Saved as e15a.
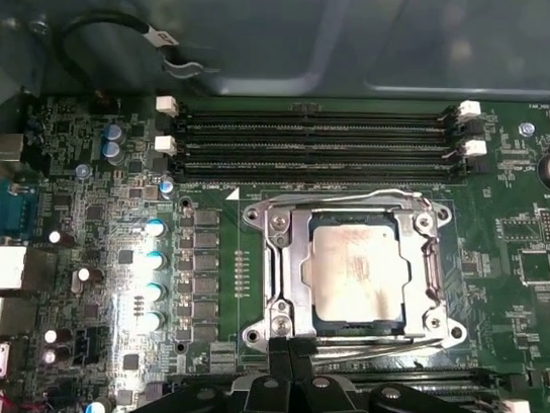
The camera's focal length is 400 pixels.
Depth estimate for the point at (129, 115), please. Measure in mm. 200
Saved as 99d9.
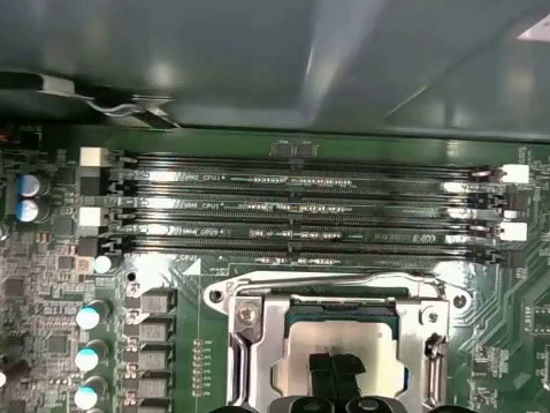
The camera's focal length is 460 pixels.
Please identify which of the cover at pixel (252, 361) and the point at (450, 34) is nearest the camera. point at (450, 34)
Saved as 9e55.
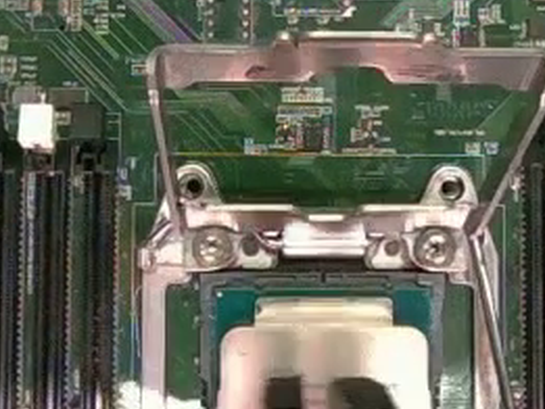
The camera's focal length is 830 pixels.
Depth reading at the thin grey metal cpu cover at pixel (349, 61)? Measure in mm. 174
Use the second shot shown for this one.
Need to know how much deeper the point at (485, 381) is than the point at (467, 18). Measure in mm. 109
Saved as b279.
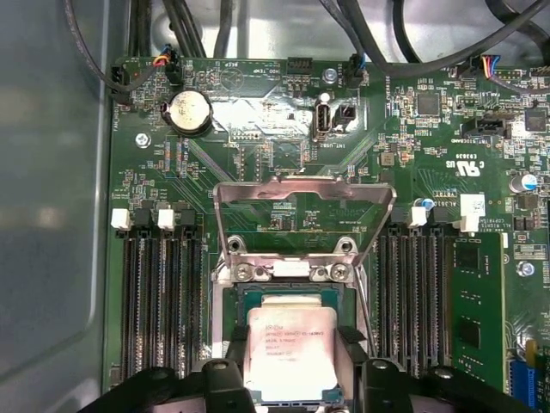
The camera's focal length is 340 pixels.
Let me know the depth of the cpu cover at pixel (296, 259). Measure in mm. 166
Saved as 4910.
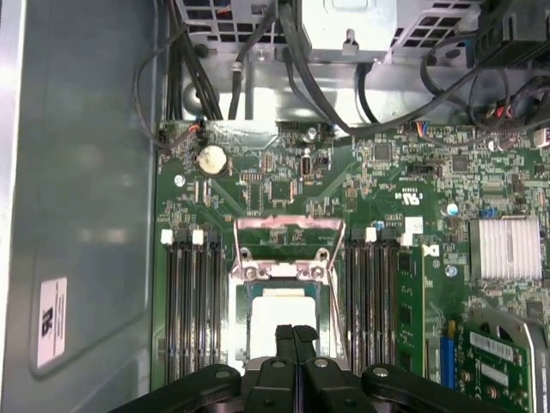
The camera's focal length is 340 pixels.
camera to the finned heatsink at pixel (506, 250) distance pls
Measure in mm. 237
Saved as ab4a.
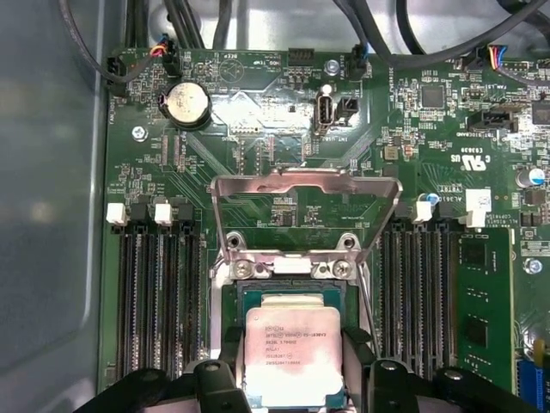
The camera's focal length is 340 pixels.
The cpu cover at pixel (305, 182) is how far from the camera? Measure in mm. 167
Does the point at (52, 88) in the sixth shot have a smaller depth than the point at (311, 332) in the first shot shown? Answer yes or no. yes
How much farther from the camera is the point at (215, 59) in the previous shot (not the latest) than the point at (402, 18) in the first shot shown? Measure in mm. 110
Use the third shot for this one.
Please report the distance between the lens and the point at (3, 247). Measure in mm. 177
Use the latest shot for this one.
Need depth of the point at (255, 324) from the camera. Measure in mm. 153
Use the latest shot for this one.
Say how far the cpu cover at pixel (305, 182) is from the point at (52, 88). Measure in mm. 112
